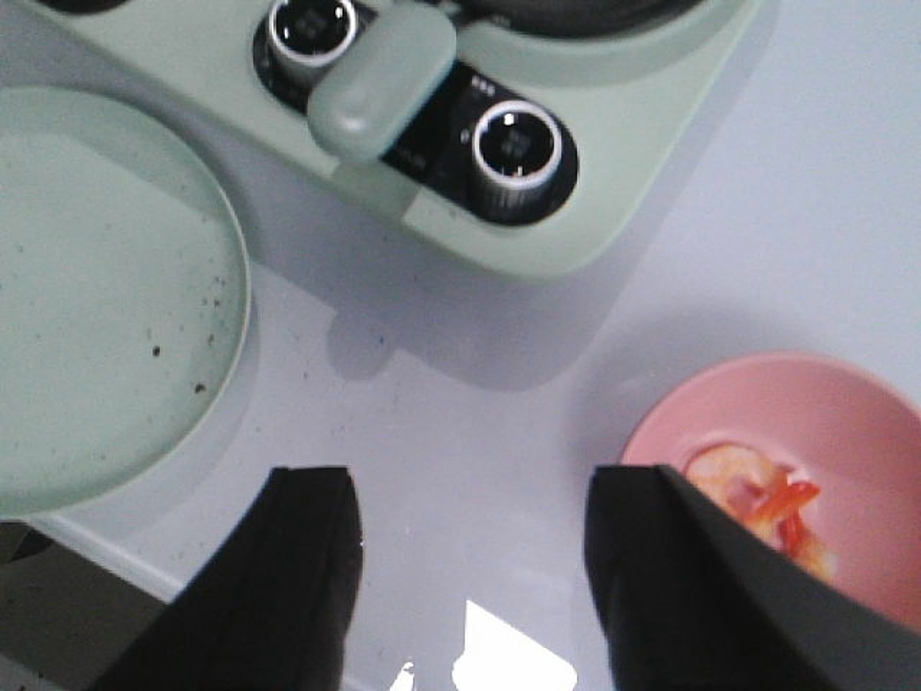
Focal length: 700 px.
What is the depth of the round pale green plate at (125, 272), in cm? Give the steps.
Actual size ~ 15.8 cm
Edge pixels: (125, 105), (125, 482)
Size in pixels = 482 - 105 = 377 px
Depth = focal length * actual size / size in pixels = 700 * 15.8 / 377 = 29.3 cm
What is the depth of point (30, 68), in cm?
32.6
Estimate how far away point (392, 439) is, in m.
0.310
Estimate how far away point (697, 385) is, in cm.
26.0
